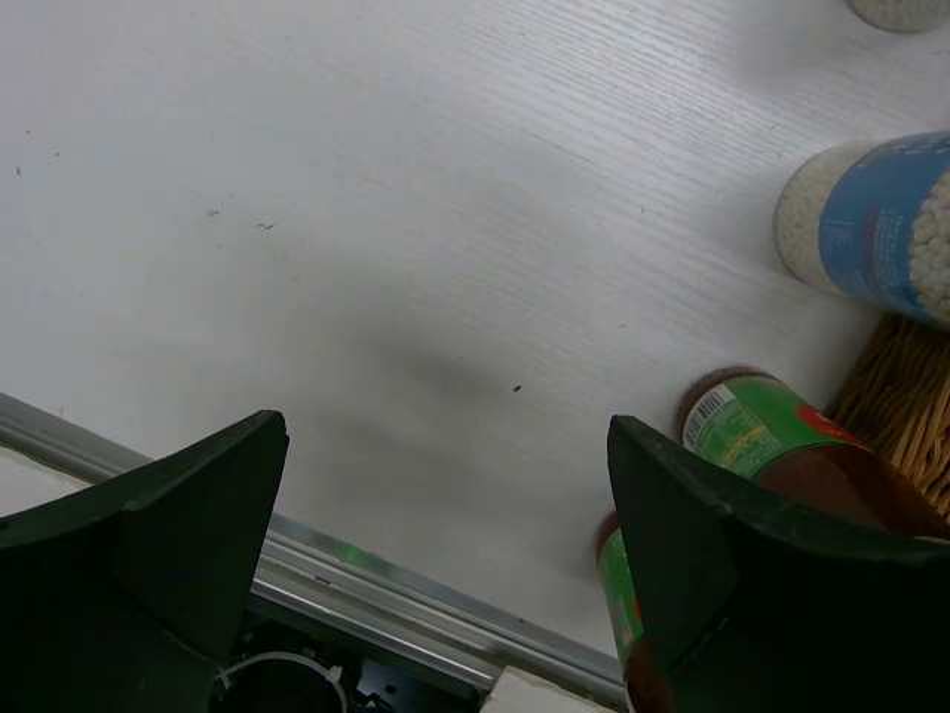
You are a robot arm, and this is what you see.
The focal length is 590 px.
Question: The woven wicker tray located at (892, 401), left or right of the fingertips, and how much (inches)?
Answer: 6.9 inches right.

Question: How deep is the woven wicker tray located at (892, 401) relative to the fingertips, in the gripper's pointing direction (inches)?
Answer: 2.0 inches.

